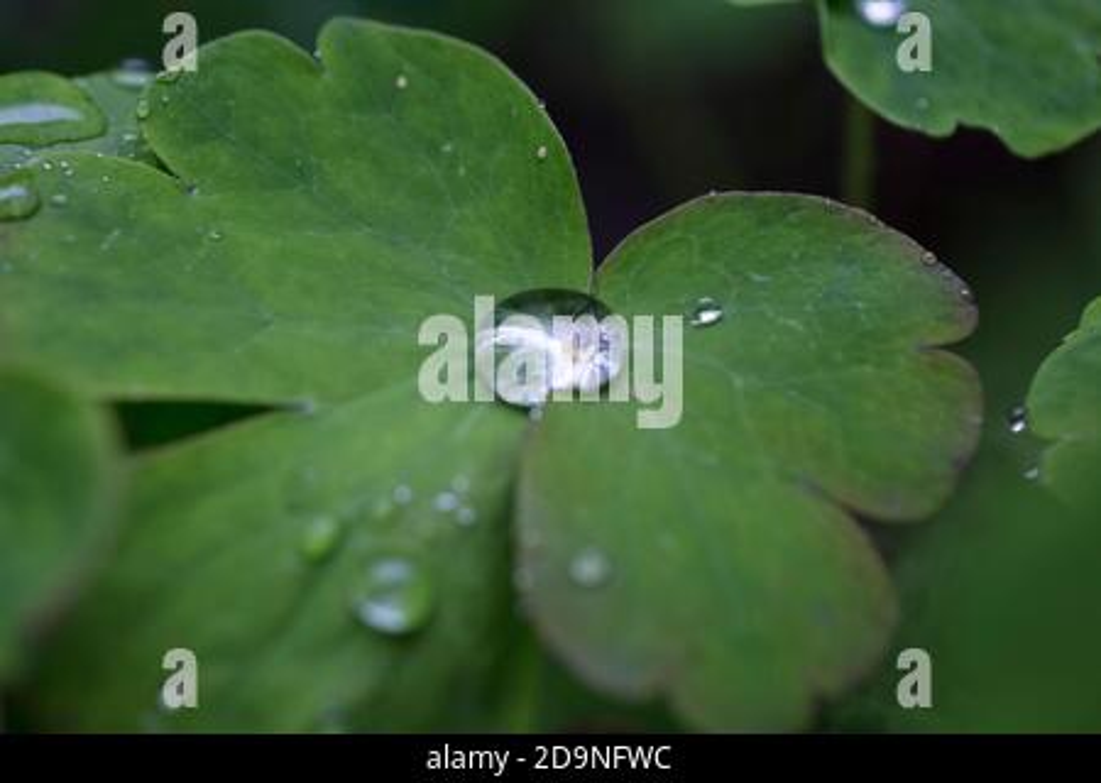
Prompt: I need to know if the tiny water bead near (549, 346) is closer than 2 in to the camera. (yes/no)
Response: No

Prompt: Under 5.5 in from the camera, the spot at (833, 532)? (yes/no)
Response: Yes

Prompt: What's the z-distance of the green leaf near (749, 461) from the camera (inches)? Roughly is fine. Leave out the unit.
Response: 3

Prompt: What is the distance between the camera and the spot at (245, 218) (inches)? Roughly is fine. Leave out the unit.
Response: 3

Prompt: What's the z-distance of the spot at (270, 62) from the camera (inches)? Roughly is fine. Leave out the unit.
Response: 4

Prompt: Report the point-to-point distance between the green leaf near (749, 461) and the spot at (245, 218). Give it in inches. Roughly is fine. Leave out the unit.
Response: 1

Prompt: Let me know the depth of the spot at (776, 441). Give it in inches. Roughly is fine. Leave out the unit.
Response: 3

